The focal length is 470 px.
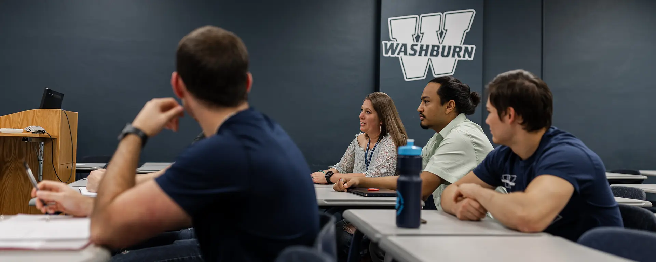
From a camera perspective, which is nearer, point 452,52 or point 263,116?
point 263,116

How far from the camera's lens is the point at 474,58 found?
537 cm

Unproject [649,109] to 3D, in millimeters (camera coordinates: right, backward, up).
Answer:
(4007, -5793, 272)

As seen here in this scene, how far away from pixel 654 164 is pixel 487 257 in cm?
595

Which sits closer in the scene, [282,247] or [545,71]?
[282,247]

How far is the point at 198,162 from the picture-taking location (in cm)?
98

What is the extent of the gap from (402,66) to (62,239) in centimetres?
457

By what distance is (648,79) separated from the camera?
578 cm

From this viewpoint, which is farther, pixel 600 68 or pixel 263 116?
pixel 600 68

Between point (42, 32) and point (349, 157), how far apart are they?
3528 mm

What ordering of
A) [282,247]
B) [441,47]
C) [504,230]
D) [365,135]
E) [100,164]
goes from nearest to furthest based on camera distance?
[282,247]
[504,230]
[365,135]
[100,164]
[441,47]

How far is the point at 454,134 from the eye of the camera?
236 cm

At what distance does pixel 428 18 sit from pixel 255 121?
4.57 m

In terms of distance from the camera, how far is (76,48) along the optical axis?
487 centimetres

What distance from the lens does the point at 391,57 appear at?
17.3 feet

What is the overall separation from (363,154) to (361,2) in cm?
268

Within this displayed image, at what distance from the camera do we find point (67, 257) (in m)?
0.95

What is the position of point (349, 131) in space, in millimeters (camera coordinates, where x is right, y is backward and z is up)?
(249, -5426, 0)

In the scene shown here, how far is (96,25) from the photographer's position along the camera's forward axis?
4922 mm

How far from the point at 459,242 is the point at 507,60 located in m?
4.93

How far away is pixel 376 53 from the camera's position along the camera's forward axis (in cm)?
550

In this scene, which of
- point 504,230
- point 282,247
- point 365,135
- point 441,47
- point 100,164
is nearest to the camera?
point 282,247

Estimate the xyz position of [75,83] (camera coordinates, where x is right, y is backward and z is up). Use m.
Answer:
(-2.64, -4.86, 0.50)
